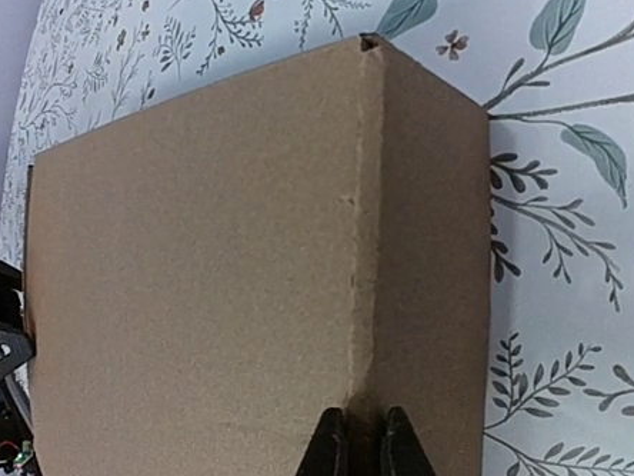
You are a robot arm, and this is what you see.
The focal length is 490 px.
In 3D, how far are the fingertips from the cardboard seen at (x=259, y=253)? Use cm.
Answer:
4.6cm
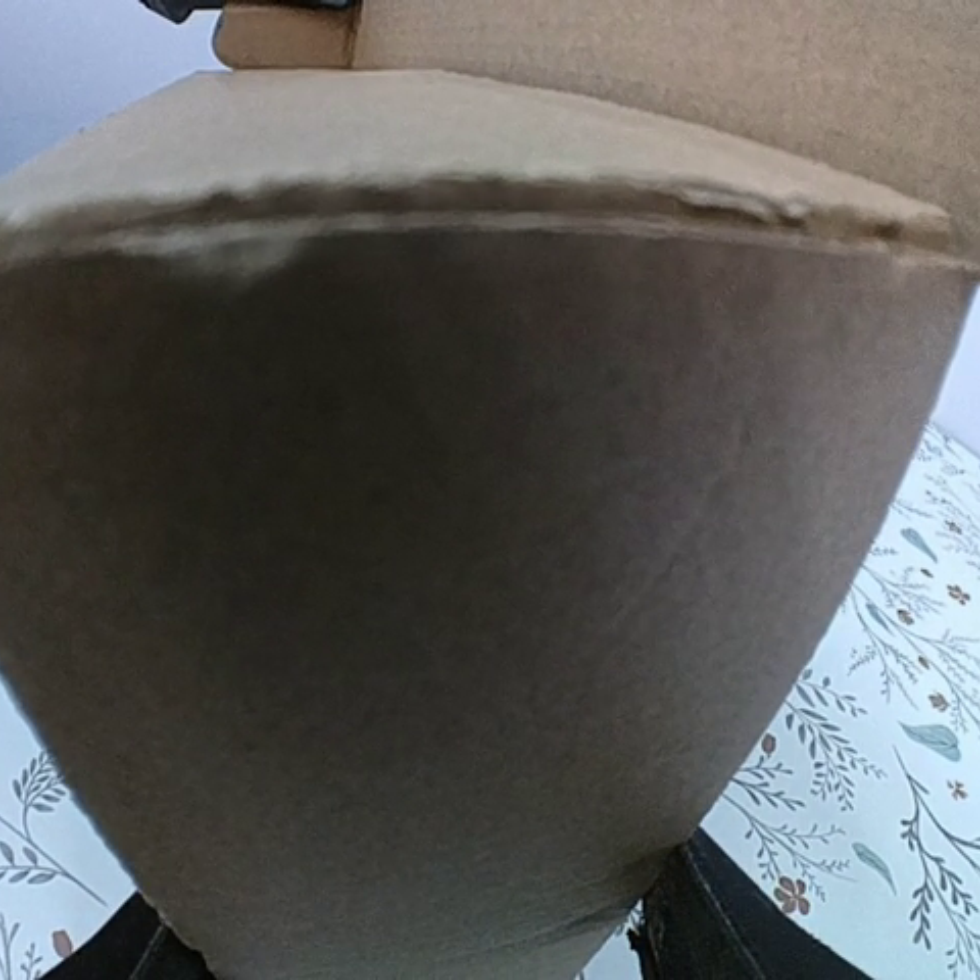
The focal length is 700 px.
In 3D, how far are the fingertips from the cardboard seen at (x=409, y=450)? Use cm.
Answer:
7.5cm
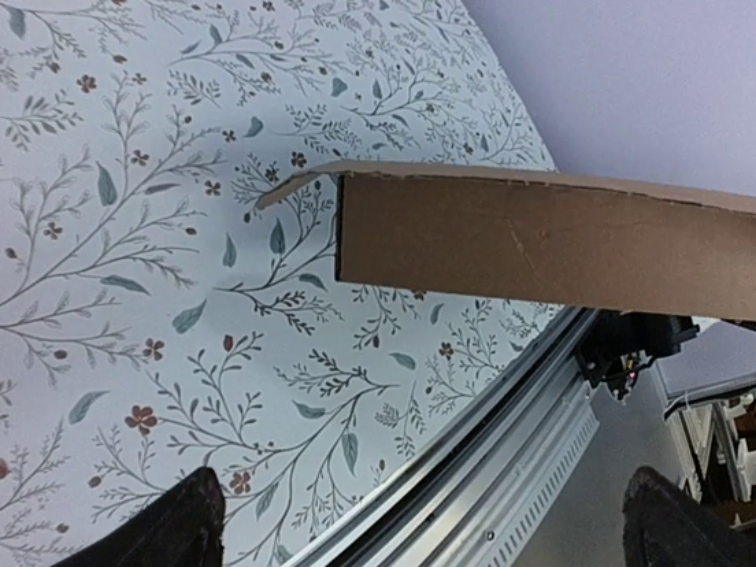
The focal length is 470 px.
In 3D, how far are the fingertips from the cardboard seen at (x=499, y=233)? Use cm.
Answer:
15.5cm
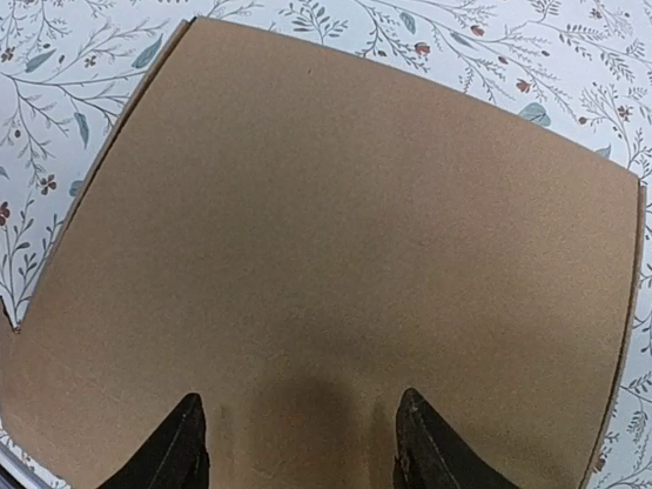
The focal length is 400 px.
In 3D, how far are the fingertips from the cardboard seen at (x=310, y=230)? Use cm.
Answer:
7.4cm
